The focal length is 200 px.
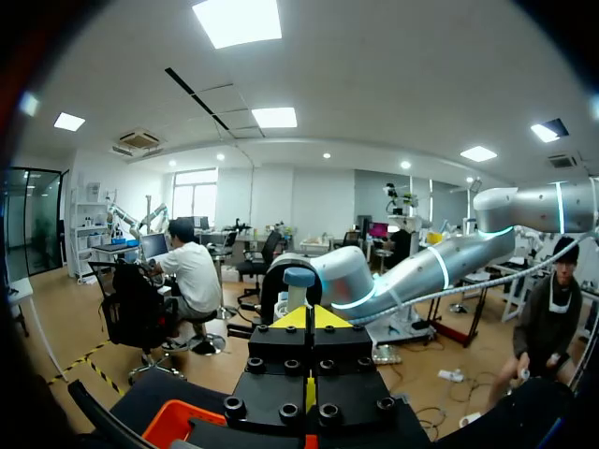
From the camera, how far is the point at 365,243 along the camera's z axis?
4.66 m

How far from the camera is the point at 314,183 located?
498.0cm

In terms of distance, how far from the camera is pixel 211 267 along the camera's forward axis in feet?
4.87

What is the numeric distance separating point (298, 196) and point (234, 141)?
7.305ft

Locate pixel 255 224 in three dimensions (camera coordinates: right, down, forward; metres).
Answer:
(-1.346, -0.255, 4.922)

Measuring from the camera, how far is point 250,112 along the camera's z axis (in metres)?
2.31

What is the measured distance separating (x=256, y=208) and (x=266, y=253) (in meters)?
2.52

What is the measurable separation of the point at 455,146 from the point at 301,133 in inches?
109.93

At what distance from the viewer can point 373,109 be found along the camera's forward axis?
2132mm

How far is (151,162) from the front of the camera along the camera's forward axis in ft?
11.38

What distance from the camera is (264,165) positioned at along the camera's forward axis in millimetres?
4866

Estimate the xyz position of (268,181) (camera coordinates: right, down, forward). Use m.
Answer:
(-1.044, -1.357, 4.881)

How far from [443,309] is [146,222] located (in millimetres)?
4525

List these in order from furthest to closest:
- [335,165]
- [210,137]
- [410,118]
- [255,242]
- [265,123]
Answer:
[335,165], [255,242], [210,137], [265,123], [410,118]

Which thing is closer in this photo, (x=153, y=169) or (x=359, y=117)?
(x=359, y=117)

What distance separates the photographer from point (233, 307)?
92.80 inches

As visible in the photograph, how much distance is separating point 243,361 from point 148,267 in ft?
3.70

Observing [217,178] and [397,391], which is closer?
[397,391]

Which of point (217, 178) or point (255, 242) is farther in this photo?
point (217, 178)

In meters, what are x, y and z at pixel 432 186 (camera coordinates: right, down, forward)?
(3.657, -1.406, 4.945)

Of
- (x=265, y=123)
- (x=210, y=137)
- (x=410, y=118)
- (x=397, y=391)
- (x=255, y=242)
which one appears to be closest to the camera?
(x=397, y=391)

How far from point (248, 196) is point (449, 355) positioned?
512.0 centimetres

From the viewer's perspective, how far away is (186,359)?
1.20 meters
